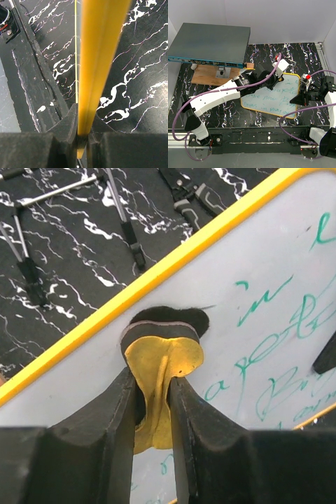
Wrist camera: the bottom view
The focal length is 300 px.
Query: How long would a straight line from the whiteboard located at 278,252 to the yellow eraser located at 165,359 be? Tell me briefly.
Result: Roughly 0.071 m in a straight line.
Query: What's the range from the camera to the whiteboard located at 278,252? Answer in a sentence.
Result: Its depth is about 0.139 m.
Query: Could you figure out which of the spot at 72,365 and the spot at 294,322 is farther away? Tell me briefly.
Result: The spot at 294,322.
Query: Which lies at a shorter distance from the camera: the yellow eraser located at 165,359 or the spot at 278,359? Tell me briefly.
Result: Looks like the yellow eraser located at 165,359.
